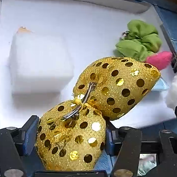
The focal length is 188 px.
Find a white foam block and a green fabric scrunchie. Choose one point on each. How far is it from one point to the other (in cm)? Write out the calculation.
White foam block: at (41, 64), depth ≈ 18.6 cm
Green fabric scrunchie: at (141, 39), depth ≈ 27.2 cm
Difference in the image plane ≈ 14.6 cm
Depth difference = 27.2 − 18.6 = 8.6 cm
Straight-line distance = √(difference in the image plane² + depth difference²) = √(14.6² + 8.6²) = 16.9 cm
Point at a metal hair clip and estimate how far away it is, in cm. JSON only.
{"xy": [87, 95], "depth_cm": 13.4}
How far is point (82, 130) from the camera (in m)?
0.115
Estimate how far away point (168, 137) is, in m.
0.086
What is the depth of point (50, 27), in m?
0.267
